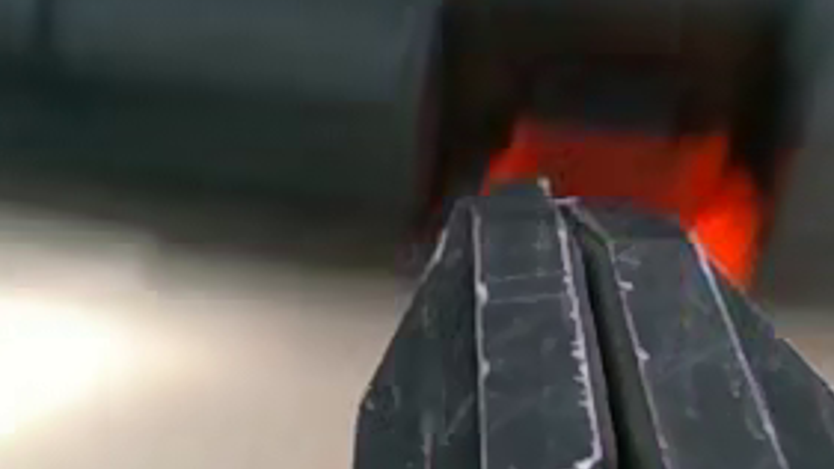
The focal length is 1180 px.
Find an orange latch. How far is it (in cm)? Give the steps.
Position in the image: (654, 173)
Edge pixels: (511, 128), (764, 221)
Size in pixels = sqrt((764 - 511)^2 + (221 - 128)^2) = 270 px
Physical size: about 3.0 cm
Depth = focal length * physical size / size in pixels = 1180 * 3.0 / 270 = 13.1 cm
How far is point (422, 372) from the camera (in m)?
0.070
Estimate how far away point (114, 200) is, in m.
0.138
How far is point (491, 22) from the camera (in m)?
0.120
